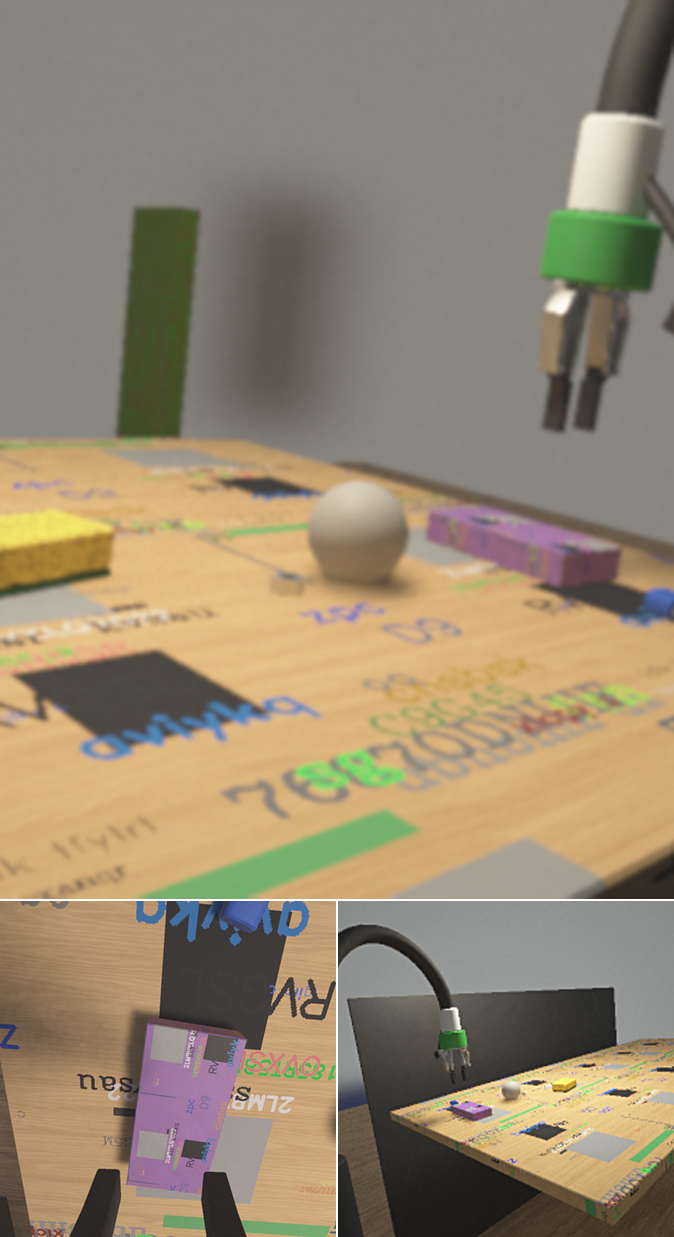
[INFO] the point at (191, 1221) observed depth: 0.257 m.
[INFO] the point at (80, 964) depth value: 0.166 m.
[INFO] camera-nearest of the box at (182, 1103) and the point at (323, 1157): The box at (182, 1103).
